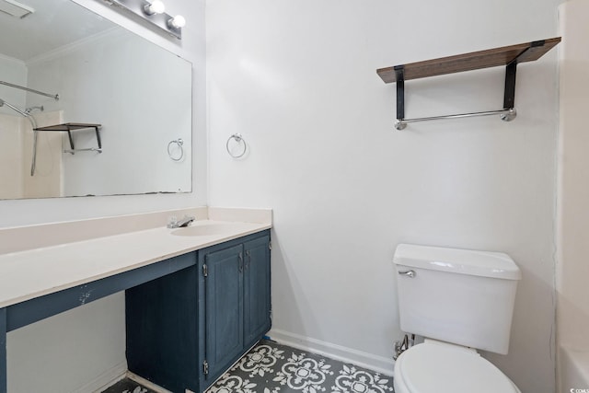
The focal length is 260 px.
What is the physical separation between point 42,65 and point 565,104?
7.79ft

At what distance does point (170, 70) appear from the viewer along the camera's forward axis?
1824 millimetres

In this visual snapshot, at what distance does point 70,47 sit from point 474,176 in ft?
6.98

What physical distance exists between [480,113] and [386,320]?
3.96 ft

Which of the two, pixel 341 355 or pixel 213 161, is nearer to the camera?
pixel 341 355

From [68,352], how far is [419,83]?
2247 millimetres

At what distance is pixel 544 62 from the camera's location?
4.00ft

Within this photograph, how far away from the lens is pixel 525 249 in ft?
4.18

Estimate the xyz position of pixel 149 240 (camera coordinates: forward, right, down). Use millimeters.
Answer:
(1361, -745, 227)

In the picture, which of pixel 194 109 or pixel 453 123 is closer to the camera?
pixel 453 123

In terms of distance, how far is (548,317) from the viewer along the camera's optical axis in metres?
1.25

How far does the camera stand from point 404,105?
57.4 inches

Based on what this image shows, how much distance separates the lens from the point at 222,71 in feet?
6.59

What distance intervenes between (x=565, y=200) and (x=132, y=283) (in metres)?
1.87

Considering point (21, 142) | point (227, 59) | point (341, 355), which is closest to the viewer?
point (21, 142)

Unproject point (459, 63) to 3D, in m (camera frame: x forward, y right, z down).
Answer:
(1.22, 0.76, -0.61)

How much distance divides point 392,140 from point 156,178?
1491 millimetres

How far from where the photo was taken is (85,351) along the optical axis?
136 cm

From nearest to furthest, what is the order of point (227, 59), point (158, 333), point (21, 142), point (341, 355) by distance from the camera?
point (21, 142) → point (158, 333) → point (341, 355) → point (227, 59)

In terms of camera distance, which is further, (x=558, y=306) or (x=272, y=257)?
(x=272, y=257)

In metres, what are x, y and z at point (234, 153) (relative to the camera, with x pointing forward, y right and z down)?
(1.98, -0.45, -0.32)

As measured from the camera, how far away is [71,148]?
4.30 ft

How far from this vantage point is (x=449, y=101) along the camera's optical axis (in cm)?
138
